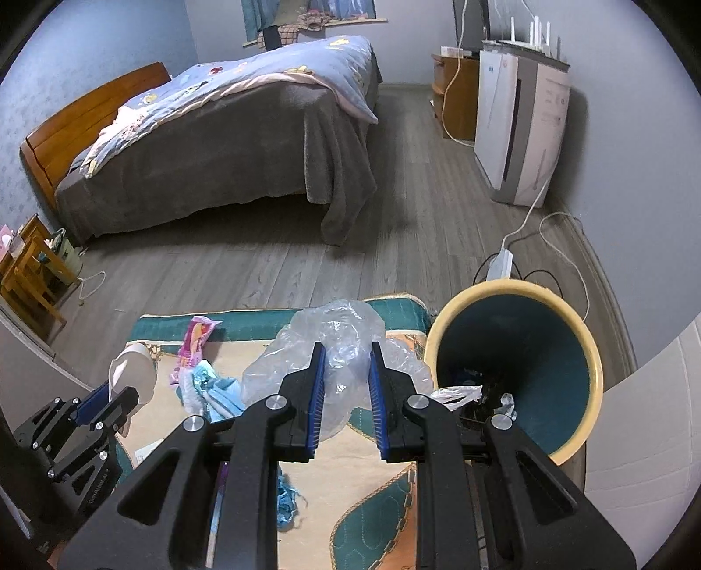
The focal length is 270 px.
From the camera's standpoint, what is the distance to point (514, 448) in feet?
0.171

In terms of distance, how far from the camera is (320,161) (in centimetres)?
62.5

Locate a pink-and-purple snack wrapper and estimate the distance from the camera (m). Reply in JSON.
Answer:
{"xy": [193, 347], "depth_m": 0.332}

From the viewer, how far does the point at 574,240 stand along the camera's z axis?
662 millimetres

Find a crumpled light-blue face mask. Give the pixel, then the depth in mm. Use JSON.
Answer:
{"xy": [215, 390], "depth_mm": 267}

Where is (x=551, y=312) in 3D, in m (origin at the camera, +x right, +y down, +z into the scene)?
(0.290, 0.036, 0.302)

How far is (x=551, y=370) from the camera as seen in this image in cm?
32.0

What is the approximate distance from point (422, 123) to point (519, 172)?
970mm

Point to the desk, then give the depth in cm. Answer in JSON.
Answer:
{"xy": [351, 496], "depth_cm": 21.6}

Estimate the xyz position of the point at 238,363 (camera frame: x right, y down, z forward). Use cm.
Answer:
(-14.6, 10.3, 33.3)

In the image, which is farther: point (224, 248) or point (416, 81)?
point (416, 81)

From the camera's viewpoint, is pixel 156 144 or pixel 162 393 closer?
pixel 162 393

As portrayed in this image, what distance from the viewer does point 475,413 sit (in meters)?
0.396

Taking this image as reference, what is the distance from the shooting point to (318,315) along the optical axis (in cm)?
12.8

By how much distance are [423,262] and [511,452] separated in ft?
2.276

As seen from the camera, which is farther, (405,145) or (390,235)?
(405,145)

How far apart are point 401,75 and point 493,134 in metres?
2.241

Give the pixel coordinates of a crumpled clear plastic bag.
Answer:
[333,347]

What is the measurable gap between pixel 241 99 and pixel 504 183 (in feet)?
2.927

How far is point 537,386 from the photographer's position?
35.5cm

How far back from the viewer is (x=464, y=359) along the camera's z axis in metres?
0.432
